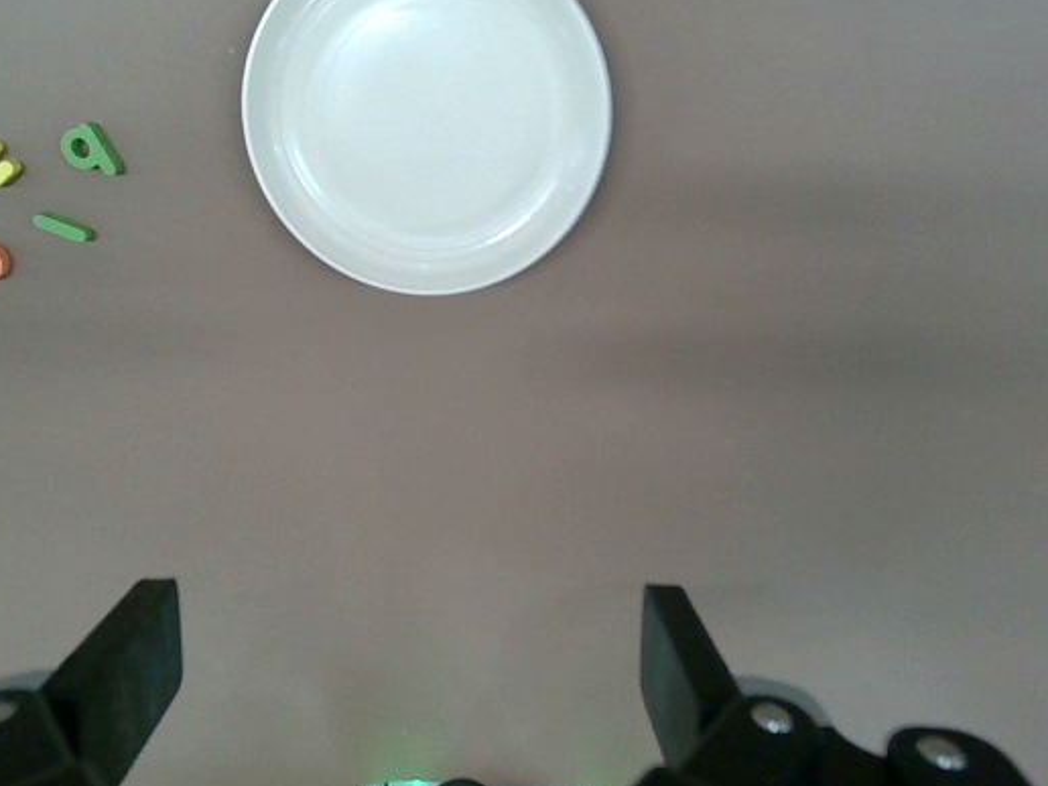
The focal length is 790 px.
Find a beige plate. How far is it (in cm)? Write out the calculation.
Location: (427, 104)
Edges: (242, 107), (612, 107)
Apparent size = 612 - 242 = 370 px
Actual size ≈ 20.1 cm
Depth = focal length * actual size / apparent size = 790 * 20.1 / 370 = 42.9 cm
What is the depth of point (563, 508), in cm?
53.7
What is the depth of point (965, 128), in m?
0.44
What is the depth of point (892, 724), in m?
0.59
